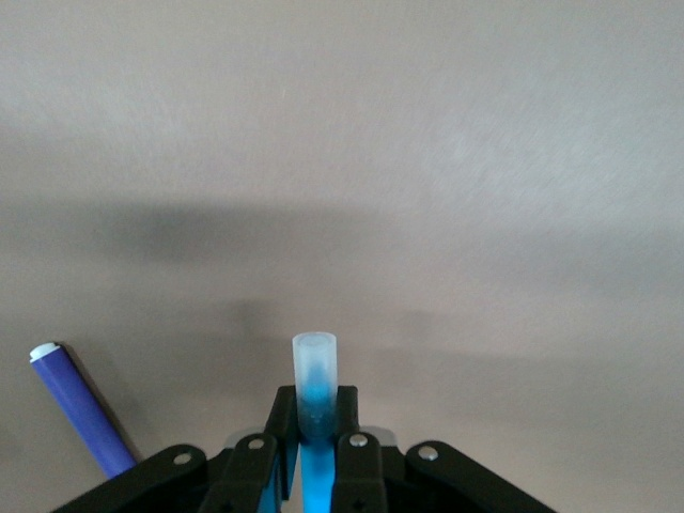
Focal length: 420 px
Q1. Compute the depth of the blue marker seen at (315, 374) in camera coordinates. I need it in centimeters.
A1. About 14.4 cm

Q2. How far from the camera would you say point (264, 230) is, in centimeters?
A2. About 22.2 cm

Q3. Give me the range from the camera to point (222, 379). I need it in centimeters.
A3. About 23.7 cm

